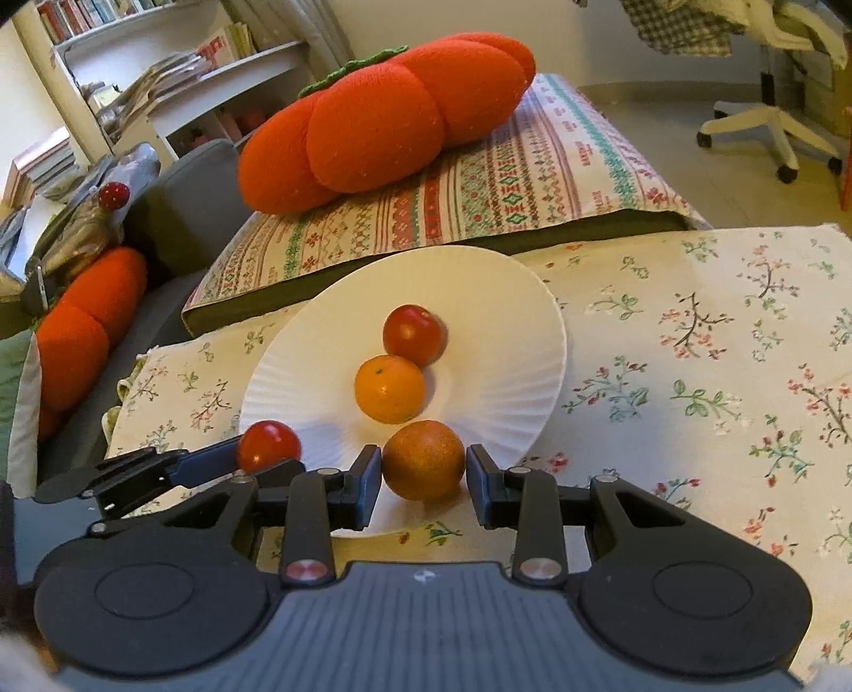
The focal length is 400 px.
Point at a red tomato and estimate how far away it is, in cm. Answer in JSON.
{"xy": [412, 332], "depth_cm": 24.5}
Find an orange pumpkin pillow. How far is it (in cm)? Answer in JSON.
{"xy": [388, 111], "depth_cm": 27.1}
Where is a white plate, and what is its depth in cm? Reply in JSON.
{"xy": [498, 376], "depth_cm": 21.9}
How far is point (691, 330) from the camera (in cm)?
21.1
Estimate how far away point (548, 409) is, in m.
0.170
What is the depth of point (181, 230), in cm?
50.1
